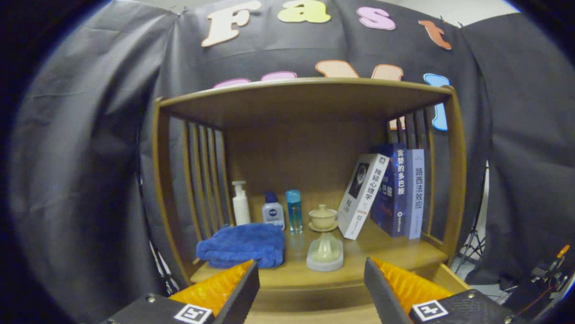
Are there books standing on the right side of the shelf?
Yes, there are.
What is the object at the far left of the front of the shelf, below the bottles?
It is a folded blue towel.
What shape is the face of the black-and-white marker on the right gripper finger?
The marker's face is square.
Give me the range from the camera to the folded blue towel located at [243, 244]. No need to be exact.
I'd estimate 371 mm.
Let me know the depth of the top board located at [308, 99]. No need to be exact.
It's about 394 mm away.
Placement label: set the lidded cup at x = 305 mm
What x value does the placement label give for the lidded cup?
305 mm
